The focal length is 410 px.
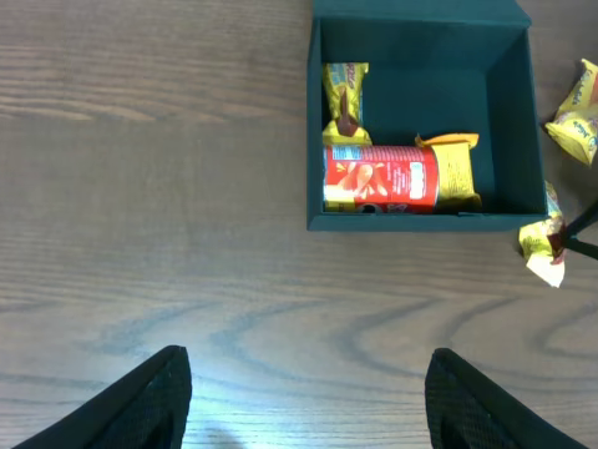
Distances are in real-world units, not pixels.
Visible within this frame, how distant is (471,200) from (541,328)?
0.477 feet

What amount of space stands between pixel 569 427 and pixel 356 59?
1.359 ft

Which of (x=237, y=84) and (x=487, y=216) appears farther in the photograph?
(x=237, y=84)

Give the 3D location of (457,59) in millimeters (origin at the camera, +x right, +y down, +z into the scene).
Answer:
(164, -170, 412)

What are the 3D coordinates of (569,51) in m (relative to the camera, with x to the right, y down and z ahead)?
(0.311, -0.198, 0.455)

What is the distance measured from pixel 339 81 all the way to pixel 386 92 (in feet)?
0.200

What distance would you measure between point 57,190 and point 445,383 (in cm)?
41.2

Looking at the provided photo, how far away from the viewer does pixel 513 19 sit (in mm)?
360

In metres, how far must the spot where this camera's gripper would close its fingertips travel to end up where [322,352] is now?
0.295

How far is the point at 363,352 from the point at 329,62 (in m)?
0.291

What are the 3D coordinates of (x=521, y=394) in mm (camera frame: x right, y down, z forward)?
(212, 163, 379)

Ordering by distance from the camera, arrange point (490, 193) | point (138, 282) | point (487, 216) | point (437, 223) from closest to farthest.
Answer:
point (487, 216) → point (437, 223) → point (138, 282) → point (490, 193)

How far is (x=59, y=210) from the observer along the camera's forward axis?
0.388m

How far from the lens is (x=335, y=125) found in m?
0.383

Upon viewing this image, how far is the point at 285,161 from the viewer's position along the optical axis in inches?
16.16

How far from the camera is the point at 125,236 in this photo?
38.7 cm

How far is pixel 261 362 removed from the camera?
0.372m

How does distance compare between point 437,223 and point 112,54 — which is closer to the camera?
point 437,223

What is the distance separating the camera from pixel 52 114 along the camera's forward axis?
15.99 inches

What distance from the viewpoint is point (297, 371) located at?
373 millimetres

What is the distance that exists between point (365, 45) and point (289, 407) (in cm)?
34.9

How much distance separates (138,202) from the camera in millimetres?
394

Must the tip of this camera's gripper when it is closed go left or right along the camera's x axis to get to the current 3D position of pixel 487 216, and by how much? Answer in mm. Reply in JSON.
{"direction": "right", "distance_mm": 154}

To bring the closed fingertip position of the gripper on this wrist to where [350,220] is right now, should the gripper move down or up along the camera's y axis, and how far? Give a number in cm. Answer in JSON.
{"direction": "up", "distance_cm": 3.7}

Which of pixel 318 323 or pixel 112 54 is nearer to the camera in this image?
pixel 318 323

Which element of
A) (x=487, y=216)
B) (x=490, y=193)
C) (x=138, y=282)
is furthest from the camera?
(x=490, y=193)

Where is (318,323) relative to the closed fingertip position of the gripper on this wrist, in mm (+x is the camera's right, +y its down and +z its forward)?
(18, 60, 287)
